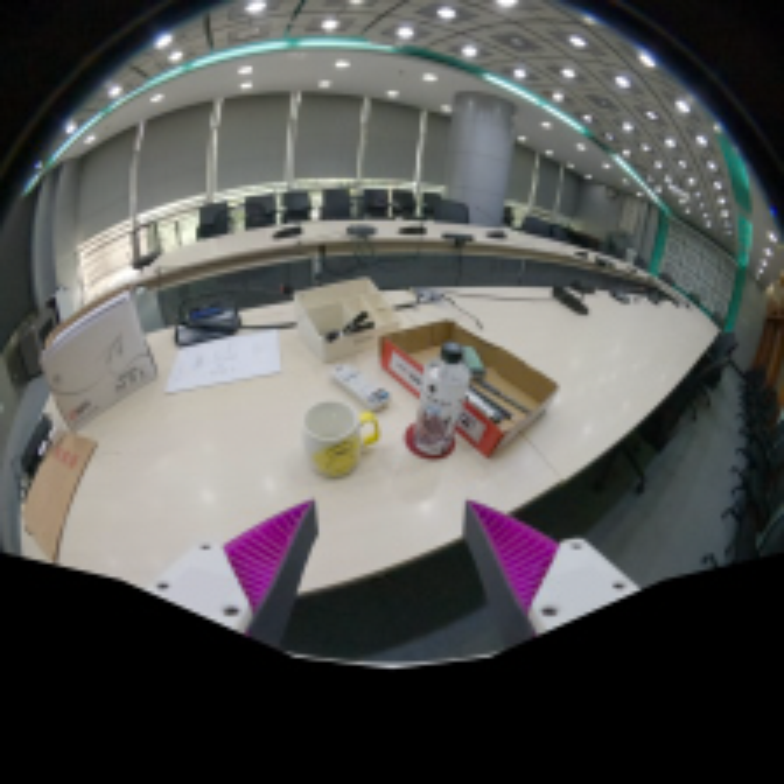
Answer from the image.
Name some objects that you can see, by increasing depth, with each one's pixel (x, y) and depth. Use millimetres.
- clear plastic bottle: [446, 379], 413 mm
- white and yellow mug: [330, 428], 468 mm
- white remote control: [348, 376], 610 mm
- red cardboard box: [404, 355], 612 mm
- white paper sheet: [253, 355], 686 mm
- white box: [320, 309], 713 mm
- black office chair: [446, 211], 3331 mm
- black office chair: [211, 222], 3392 mm
- black office chair: [533, 225], 3426 mm
- black office chair: [260, 211], 3626 mm
- black office chair: [558, 232], 3662 mm
- black office chair: [295, 204], 4120 mm
- black office chair: [337, 204], 4299 mm
- black office chair: [376, 201], 4808 mm
- black office chair: [404, 204], 5200 mm

